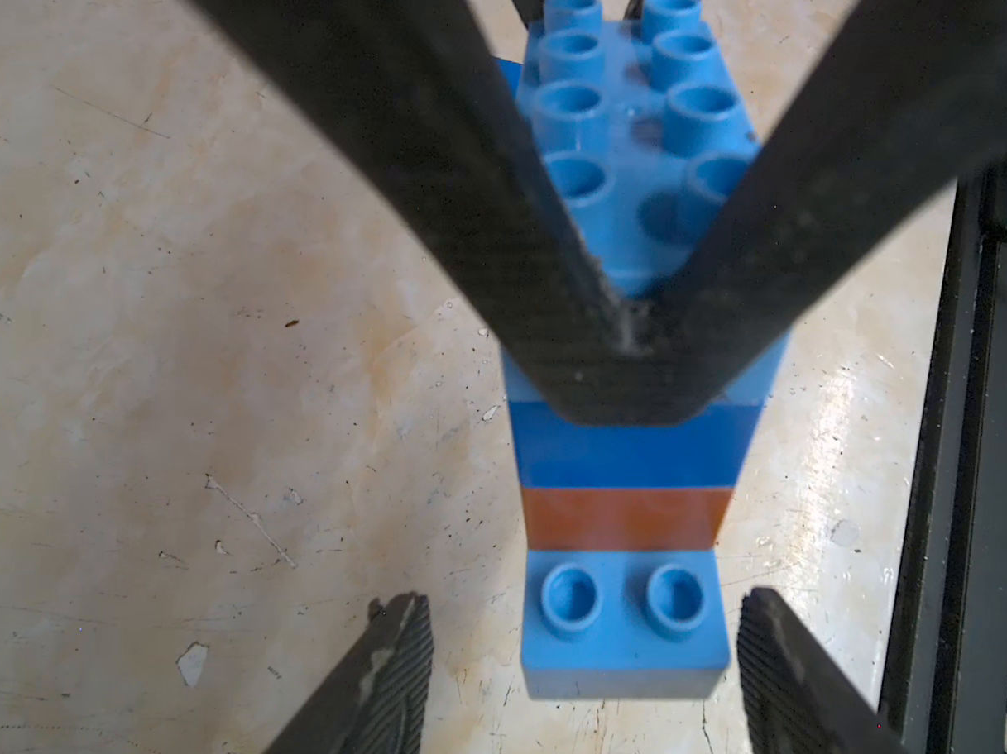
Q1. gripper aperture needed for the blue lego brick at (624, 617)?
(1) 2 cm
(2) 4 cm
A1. 1

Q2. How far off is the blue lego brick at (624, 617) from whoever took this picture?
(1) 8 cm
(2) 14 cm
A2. 1

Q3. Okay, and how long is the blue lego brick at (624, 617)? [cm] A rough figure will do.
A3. 3 cm.

